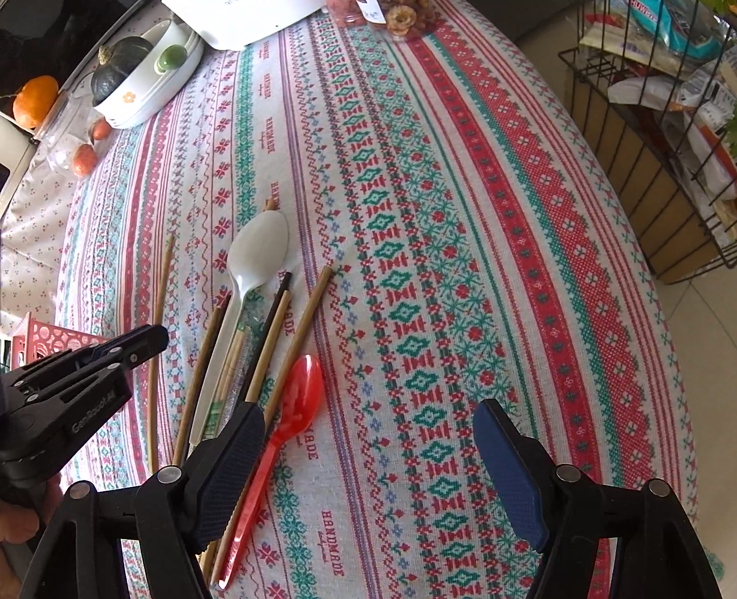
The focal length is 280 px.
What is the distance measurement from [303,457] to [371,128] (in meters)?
0.21

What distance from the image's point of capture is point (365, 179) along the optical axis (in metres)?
0.20

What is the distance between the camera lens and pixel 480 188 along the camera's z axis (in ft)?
0.57

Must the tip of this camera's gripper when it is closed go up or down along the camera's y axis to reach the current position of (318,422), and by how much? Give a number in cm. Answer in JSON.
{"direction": "down", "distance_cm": 2.5}

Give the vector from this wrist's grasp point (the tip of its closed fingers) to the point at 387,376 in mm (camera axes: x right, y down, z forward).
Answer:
(8, -3, 41)

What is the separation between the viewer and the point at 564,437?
131 mm

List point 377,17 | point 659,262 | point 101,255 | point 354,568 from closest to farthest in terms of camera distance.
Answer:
point 354,568, point 377,17, point 101,255, point 659,262

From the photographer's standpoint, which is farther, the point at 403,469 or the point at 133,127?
the point at 133,127

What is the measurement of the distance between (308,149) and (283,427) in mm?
185

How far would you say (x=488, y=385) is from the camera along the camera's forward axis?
0.494ft

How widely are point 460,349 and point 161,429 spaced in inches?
8.83

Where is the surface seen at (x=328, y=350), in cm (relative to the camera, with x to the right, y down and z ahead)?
(-2.3, 2.2, 18.4)

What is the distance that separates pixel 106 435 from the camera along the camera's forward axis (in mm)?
241

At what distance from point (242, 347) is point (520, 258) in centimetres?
16.8

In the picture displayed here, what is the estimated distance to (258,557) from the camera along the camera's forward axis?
0.549ft

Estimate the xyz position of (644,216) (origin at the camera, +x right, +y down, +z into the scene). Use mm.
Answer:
(341, -116, 310)

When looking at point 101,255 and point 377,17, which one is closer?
point 377,17

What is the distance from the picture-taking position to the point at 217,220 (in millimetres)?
237

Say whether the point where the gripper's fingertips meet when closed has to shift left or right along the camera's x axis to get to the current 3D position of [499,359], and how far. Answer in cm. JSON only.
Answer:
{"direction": "right", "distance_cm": 6.0}

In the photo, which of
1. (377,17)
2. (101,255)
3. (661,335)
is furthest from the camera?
(101,255)

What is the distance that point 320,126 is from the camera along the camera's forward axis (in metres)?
0.22

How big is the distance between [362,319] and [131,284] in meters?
0.24

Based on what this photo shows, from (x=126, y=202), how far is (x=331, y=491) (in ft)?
1.17

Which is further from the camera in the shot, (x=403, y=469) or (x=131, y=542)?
(x=131, y=542)

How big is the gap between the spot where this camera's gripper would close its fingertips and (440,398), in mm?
44

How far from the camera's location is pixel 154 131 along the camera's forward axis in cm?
31.0

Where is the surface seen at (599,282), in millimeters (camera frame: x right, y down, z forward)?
(112, -14, 138)
